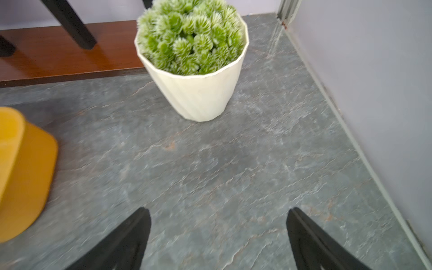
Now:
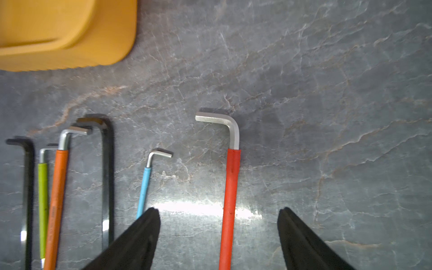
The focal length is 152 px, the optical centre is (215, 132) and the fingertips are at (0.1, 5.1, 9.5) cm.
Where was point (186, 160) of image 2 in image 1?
out of view
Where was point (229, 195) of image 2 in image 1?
out of view
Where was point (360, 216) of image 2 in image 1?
out of view
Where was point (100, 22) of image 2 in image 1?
out of view
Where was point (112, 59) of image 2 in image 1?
[14, 233]
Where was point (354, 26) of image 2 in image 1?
[213, 173]
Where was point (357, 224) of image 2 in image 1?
out of view
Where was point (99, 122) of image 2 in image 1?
out of view
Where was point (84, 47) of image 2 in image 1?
out of view
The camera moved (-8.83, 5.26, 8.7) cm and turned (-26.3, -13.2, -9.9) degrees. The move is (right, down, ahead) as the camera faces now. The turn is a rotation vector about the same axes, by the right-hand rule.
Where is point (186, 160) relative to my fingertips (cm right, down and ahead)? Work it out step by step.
Same point in image 1: out of view, so can't triangulate
Estimated depth ≈ 17.9 cm
Right of the camera ≈ -3.4 cm
Down from the camera ≈ 3.1 cm
Offset = (right, down, depth) - fingertips = (-3.4, 3.1, 17.9) - (0.1, 5.1, 9.5) = (-3.5, -2.0, 8.4) cm
Is that point where the fingertips would close? no
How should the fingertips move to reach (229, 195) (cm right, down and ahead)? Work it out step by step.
Same point in image 1: out of view, so can't triangulate
Estimated depth ≈ 16.3 cm
Right of the camera ≈ 1.5 cm
Down from the camera ≈ 6.3 cm
Offset = (right, down, depth) - fingertips = (1.5, 6.3, 16.3) - (0.1, 5.1, 9.5) = (1.4, 1.2, 6.8) cm
Is that point where the fingertips would close? no
